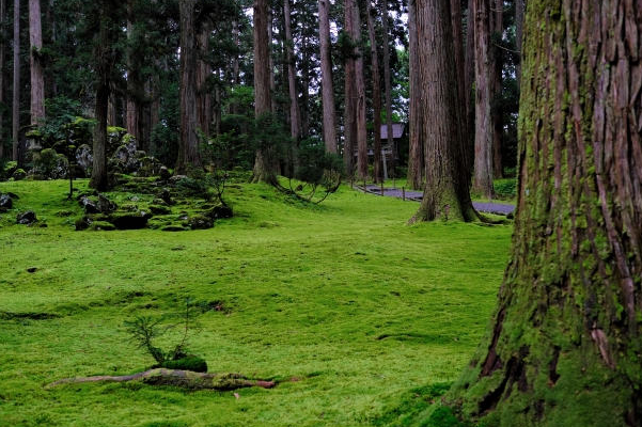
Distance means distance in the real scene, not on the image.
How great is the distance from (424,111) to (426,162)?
1.01 metres

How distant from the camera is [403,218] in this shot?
13981 mm

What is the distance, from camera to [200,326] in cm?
512

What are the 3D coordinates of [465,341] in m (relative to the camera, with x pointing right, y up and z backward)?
(1.08, -0.96, -4.39)

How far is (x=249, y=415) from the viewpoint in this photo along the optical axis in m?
2.77

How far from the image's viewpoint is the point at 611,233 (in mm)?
2018

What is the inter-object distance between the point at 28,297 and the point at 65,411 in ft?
11.8

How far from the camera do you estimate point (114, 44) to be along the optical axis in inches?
518

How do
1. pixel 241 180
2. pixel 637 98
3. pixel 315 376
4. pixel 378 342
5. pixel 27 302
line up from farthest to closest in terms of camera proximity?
pixel 241 180 > pixel 27 302 > pixel 378 342 > pixel 315 376 > pixel 637 98

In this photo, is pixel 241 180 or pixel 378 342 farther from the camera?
pixel 241 180

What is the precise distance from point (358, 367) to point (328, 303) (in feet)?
6.47

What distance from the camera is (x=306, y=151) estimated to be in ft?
53.6

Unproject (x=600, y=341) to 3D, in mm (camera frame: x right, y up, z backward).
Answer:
(960, -438, -2013)

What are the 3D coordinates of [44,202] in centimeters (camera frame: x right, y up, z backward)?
(-607, 25, -1274)

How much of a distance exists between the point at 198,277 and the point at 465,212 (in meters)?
5.07

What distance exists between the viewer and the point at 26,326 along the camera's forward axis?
16.1ft

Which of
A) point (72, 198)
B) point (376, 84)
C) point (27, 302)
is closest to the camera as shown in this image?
point (27, 302)

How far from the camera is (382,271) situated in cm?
678

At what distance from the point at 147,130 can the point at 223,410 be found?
1734 inches

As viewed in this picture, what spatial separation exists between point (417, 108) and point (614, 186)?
2393 centimetres

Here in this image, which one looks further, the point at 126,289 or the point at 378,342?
the point at 126,289

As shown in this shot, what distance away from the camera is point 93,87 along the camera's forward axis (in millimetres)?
13453

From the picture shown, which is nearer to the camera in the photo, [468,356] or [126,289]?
[468,356]
